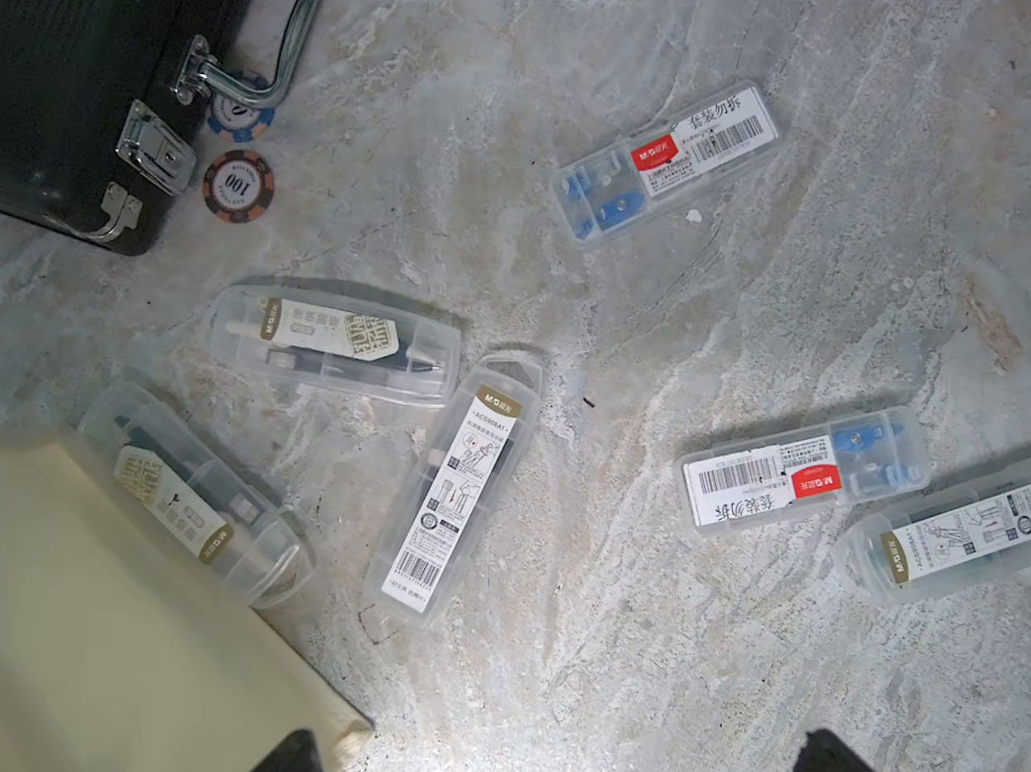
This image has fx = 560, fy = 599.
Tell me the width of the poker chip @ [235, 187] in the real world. 4.0 cm
